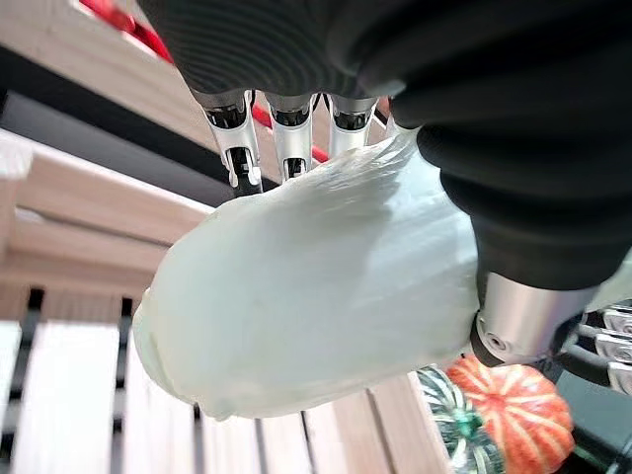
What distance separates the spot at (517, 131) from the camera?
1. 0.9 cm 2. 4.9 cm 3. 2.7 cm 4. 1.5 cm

2

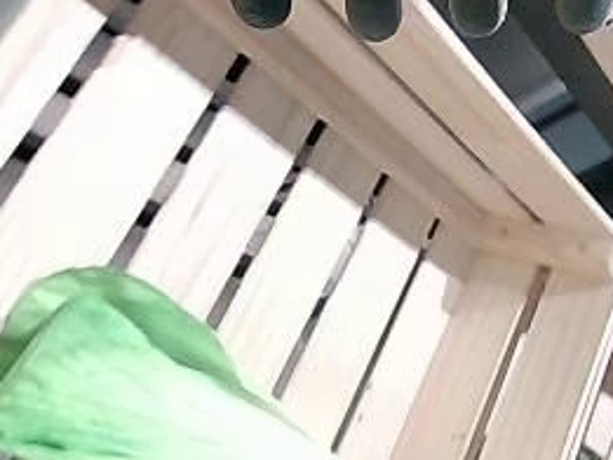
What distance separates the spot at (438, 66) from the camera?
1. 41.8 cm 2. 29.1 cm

1

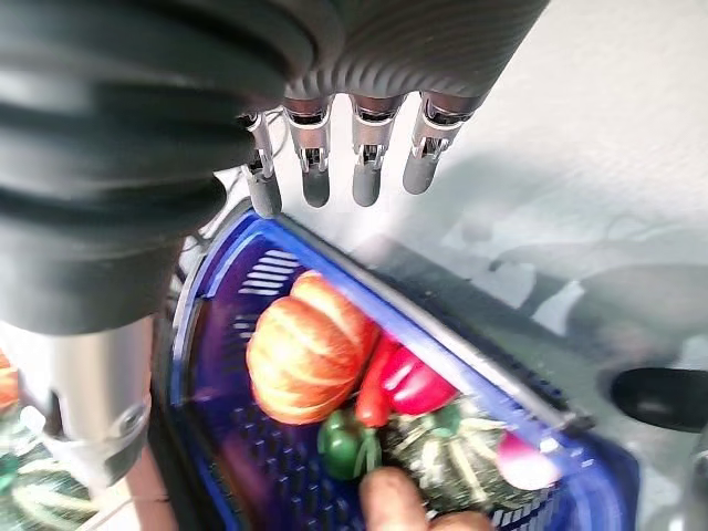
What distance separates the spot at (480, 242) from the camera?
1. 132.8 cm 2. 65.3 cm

2

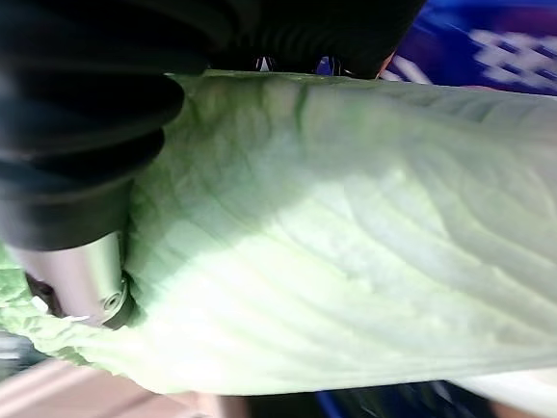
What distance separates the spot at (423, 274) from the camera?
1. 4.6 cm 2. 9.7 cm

2

